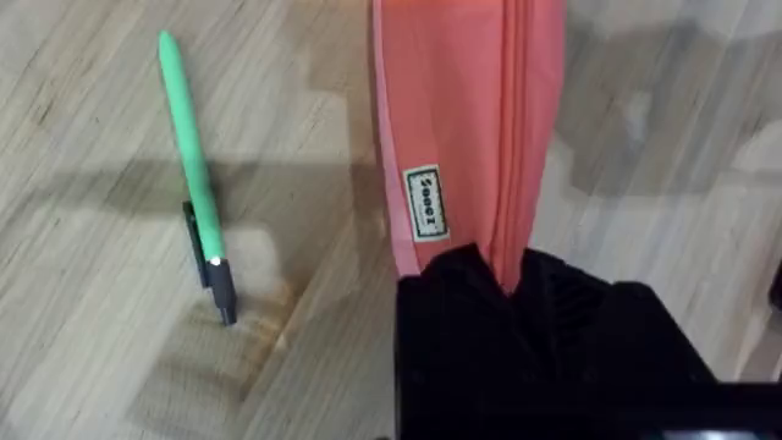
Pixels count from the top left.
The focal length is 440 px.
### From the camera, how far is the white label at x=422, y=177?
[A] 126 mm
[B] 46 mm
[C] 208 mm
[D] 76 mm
C

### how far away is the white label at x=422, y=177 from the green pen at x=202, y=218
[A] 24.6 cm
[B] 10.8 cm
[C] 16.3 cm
B

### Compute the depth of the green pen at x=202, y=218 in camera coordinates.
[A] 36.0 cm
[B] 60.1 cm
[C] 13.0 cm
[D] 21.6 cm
D

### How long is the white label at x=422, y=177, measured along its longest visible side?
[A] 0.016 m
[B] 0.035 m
B

